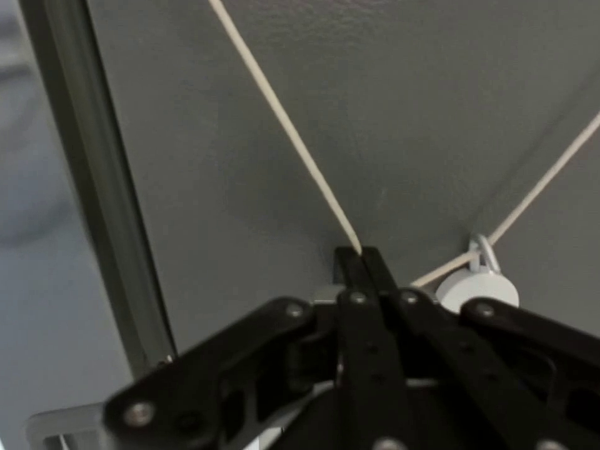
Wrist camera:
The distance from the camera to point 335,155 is 6.6 inches.
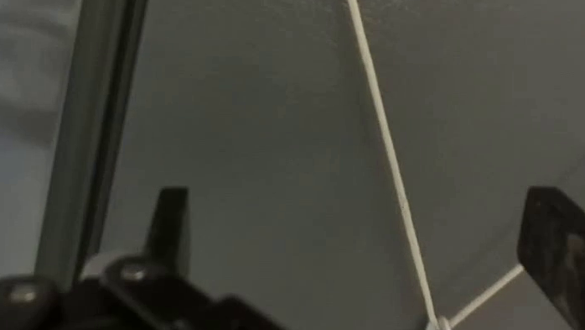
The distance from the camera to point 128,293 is 4.2 inches.
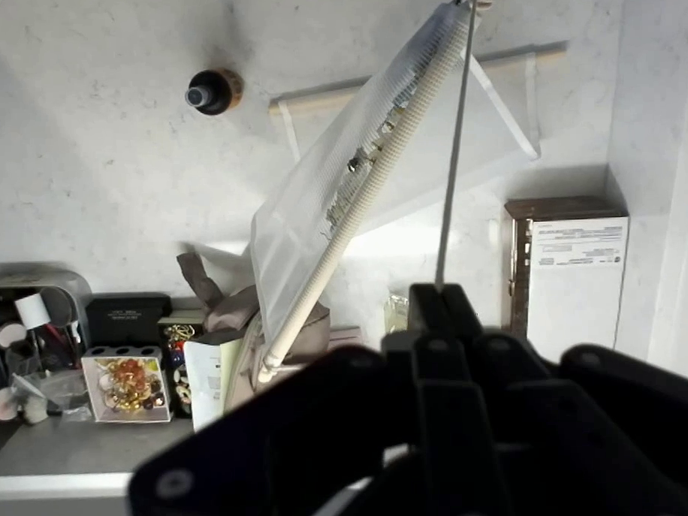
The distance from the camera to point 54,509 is 10.5 inches.
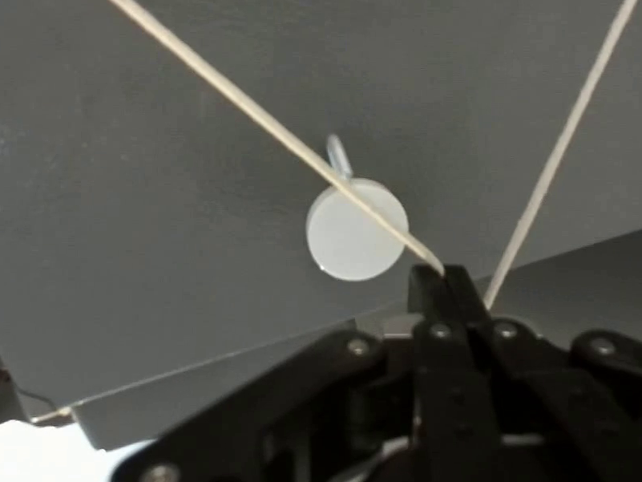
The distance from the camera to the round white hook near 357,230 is 7.5 inches.
